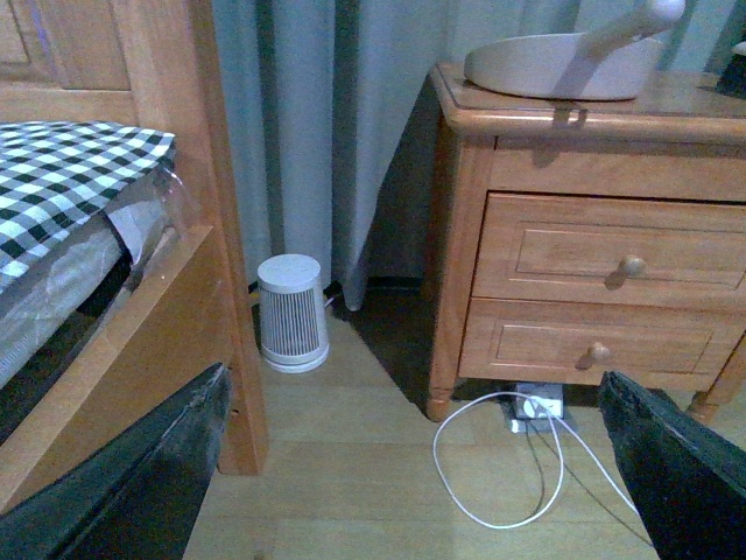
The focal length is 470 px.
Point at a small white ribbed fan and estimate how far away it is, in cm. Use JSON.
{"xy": [291, 313], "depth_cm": 81.2}
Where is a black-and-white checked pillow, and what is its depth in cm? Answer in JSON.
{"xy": [70, 175], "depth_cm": 31.7}
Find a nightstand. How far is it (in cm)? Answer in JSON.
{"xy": [583, 268], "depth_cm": 59.0}
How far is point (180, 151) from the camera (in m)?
0.422
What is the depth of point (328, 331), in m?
0.973
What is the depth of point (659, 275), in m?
0.588
